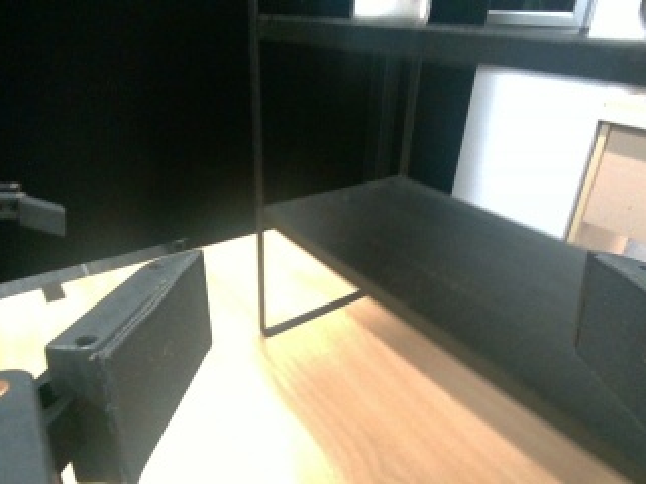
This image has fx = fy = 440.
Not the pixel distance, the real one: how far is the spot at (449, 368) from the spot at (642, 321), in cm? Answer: Roughly 45.2 centimetres in a straight line.
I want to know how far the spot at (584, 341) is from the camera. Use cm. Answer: It's 9.2 centimetres away.
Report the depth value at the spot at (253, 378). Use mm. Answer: The spot at (253, 378) sits about 474 millimetres away.
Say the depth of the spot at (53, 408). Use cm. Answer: Its depth is about 6.4 centimetres.
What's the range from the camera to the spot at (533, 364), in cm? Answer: Close to 25.1 centimetres.
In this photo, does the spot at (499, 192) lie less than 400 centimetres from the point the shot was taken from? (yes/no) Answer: yes
